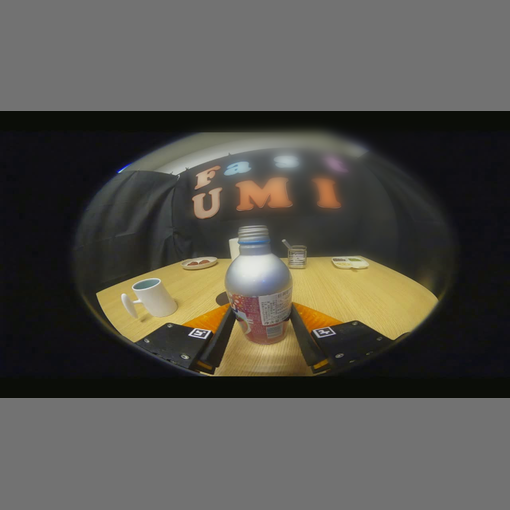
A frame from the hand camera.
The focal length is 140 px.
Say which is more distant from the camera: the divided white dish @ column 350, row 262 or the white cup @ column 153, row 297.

the divided white dish

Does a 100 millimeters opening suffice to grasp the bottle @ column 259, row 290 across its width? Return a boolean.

True

